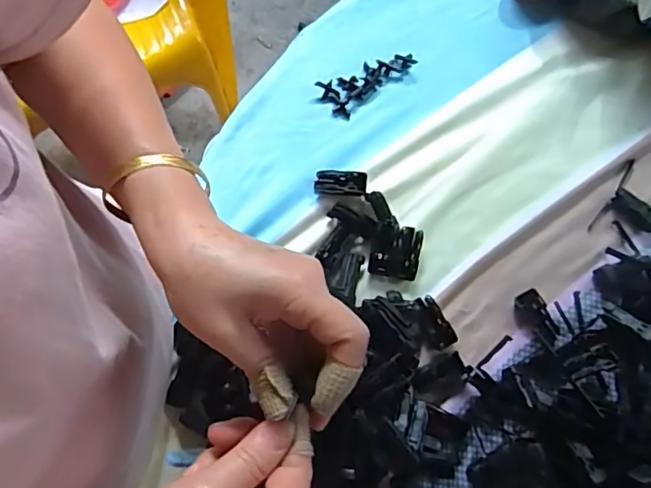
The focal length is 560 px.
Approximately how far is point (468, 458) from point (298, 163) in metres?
0.300

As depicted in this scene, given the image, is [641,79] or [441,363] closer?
[441,363]

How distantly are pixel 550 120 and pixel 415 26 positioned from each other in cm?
16.5

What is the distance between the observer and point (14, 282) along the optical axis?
20.0cm

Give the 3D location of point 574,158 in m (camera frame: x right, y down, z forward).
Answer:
(0.242, -0.083, 0.561)

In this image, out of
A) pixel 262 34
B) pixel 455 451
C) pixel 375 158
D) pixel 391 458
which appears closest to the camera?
pixel 391 458

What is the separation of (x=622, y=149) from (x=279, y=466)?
475mm

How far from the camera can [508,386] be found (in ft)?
1.599

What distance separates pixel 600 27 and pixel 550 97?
0.095 meters

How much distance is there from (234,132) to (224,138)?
11mm

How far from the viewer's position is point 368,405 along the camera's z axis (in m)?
0.431

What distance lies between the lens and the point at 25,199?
0.705 ft

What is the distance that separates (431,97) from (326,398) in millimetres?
391

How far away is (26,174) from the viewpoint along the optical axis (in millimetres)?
217

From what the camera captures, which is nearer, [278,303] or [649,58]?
[278,303]

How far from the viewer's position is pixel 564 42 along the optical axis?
587mm

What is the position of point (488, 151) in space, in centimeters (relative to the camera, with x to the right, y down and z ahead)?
(15.7, -8.9, 55.3)

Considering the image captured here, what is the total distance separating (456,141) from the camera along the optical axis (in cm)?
55.1

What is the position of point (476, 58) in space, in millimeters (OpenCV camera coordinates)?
(152, -189, 581)

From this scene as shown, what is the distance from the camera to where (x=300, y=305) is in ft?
0.838

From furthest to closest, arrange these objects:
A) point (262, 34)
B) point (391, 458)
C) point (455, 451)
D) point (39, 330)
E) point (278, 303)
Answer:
1. point (262, 34)
2. point (455, 451)
3. point (391, 458)
4. point (278, 303)
5. point (39, 330)

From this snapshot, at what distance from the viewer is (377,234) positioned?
1.649 feet

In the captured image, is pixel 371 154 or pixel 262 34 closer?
pixel 371 154
